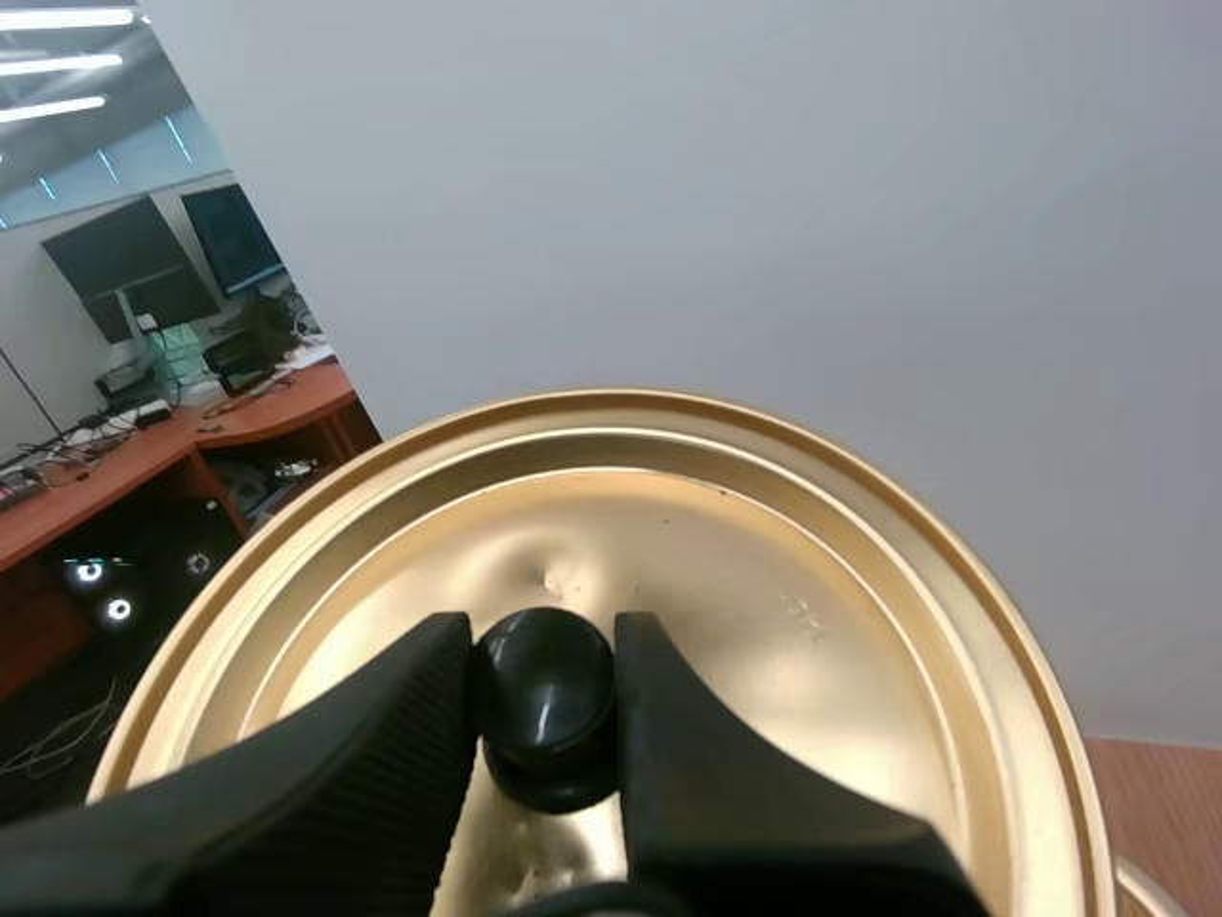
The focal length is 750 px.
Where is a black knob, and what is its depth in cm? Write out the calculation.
Position in the image: (541, 667)
Endpoints: (543, 608), (543, 810)
Apparent size = 810 - 608 = 202 px
Real size ≈ 3.0 cm
Distance from the camera = focal length × real size / apparent size = 750 × 3.0 / 202 = 11.1 cm
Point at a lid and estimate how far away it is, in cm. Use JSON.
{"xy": [833, 612], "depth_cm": 14.9}
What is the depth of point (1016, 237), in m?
0.317
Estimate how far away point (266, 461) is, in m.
2.177
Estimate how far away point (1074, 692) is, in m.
0.440
